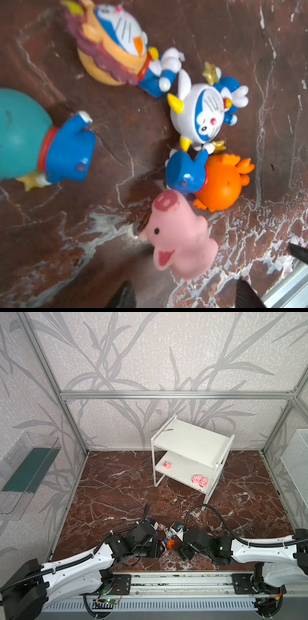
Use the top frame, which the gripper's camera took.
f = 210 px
[request] Quick one: is the loose pink pig at 178,239 under 0.04 metres wide?
[reply] yes
[request] How long is the loose pink pig at 178,239 in reality, in metres? No need to be exact.
[reply] 0.04
[request] depth from camera for the teal figurine at 1,134
In metres, please. No need to be exact.
[reply] 0.07
[request] How far into the scene is the loose pink pig at 178,239, counting from the camera, in metres? No need to be exact.
[reply] 0.10
